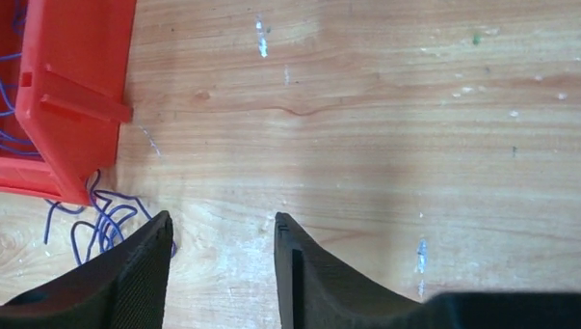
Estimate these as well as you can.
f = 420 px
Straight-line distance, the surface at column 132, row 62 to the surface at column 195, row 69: 4.7 centimeters.
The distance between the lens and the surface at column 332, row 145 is 21.6 centimeters.
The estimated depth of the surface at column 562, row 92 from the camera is 19.3 centimeters.
